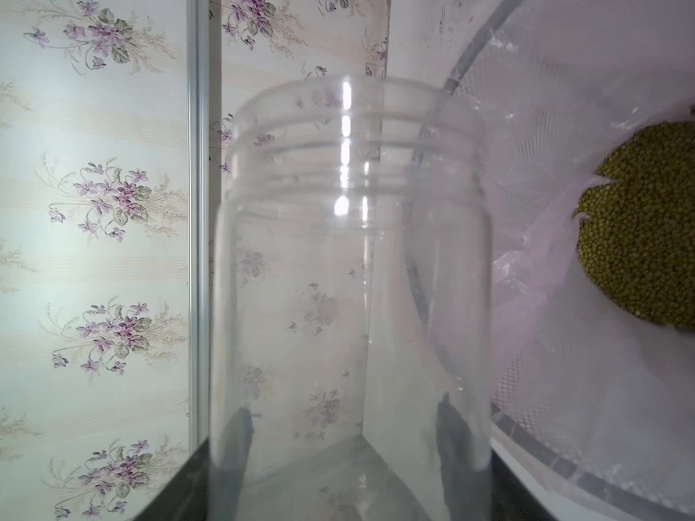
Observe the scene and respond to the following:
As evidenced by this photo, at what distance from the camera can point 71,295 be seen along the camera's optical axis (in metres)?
0.45

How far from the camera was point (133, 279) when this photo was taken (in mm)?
487

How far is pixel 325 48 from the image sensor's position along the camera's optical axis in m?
0.61

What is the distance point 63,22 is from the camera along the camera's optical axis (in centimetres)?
41.6

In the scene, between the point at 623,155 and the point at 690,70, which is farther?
the point at 623,155

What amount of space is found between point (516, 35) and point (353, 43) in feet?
1.96

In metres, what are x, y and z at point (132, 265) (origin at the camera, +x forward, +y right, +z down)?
(0.486, -0.359, 0.007)

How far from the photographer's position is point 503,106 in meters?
0.19

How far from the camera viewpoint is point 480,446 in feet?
0.25

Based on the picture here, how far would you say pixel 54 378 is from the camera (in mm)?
445

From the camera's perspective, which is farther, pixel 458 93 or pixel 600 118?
pixel 600 118

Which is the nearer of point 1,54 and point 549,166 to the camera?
point 549,166

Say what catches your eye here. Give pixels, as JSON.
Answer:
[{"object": "empty clear jar", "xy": [349, 279]}]

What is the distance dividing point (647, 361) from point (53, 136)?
701 millimetres

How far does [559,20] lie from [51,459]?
74.7 centimetres

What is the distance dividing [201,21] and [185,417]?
0.64 meters

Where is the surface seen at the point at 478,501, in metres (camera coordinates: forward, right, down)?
(0.068, 0.030, 0.052)

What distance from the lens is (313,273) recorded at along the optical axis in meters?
0.07
